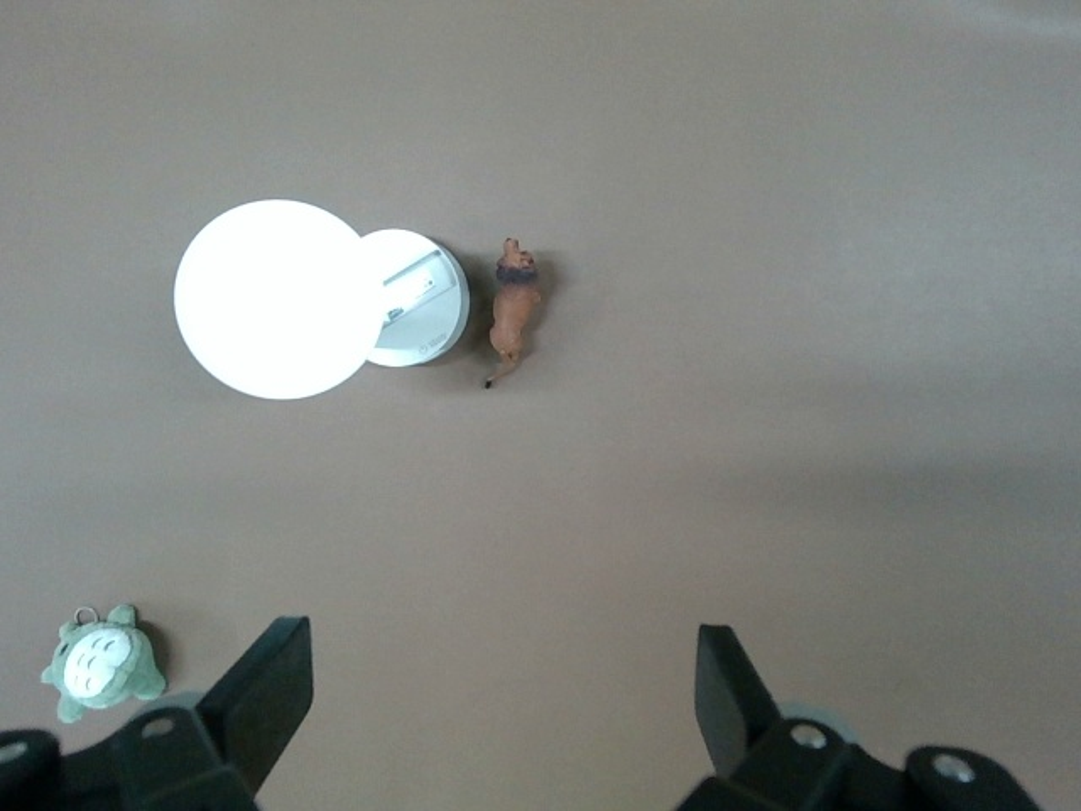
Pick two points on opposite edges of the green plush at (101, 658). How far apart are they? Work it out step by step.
Actual size ≈ 11.6 cm
Endpoints: (41, 676), (149, 645)
Apparent size = √((149 - 41)² + (676 - 645)²) = 112 px
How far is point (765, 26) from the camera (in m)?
0.540
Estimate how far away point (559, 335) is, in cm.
59.0
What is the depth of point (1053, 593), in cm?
57.7
